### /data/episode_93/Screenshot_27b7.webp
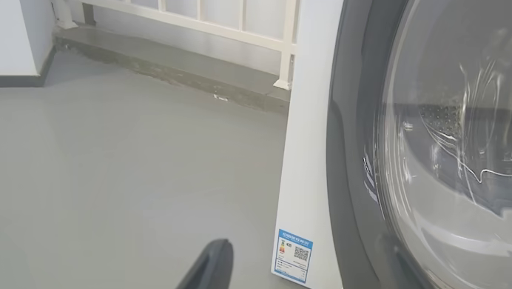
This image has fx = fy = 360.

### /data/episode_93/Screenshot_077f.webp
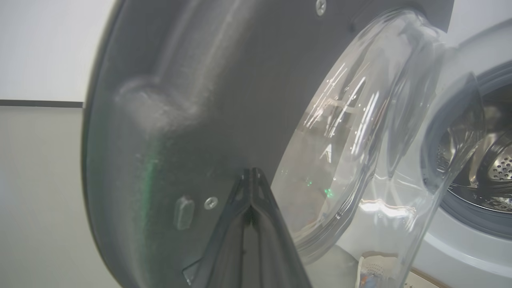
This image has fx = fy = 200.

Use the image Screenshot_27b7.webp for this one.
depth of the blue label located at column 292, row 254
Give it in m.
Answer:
About 0.63 m
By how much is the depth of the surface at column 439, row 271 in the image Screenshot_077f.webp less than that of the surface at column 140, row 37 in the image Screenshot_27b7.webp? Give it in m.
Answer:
1.15 m
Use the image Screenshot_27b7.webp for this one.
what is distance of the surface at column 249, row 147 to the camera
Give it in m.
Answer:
About 1.11 m
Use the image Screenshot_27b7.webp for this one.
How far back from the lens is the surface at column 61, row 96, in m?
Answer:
About 1.33 m
